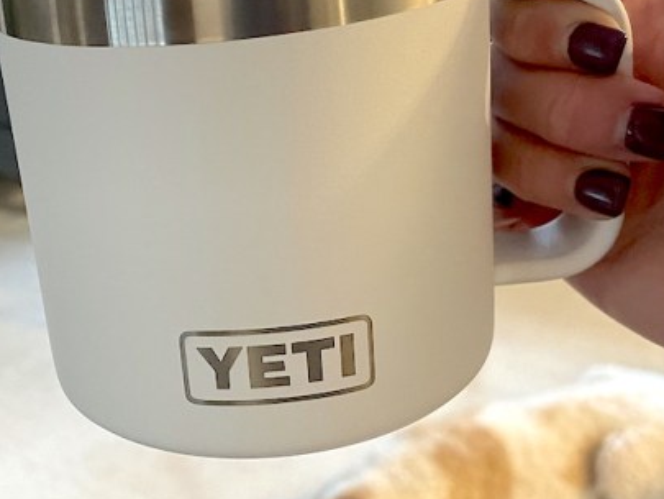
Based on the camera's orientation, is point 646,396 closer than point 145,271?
No

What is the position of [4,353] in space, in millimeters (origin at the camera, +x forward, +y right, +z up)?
(2284, -661, -210)

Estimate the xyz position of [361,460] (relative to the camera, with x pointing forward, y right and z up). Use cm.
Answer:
(179, 5, -33)

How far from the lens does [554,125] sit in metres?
0.63

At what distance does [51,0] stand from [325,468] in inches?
61.4

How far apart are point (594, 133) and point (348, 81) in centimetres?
24

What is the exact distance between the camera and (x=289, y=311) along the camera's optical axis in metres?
0.44

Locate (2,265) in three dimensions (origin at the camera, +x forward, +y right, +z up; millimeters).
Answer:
(2614, -760, -36)

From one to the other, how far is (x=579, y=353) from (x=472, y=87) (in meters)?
1.74

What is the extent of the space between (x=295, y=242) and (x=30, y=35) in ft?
0.41

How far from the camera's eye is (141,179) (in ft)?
1.37

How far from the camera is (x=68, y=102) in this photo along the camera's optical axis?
0.42 meters

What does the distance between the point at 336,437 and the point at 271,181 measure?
11 centimetres

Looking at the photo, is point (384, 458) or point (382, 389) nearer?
point (382, 389)

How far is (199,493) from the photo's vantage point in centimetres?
187

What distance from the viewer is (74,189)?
1.43ft

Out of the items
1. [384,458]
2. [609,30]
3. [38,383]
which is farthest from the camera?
[38,383]

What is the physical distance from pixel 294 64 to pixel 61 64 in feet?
0.28

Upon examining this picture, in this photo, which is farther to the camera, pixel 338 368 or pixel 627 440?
pixel 627 440

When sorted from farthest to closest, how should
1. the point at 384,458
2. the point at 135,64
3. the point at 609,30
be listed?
the point at 384,458
the point at 609,30
the point at 135,64

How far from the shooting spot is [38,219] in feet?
1.54

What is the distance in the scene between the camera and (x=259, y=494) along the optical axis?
185cm

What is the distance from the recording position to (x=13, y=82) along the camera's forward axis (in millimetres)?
445
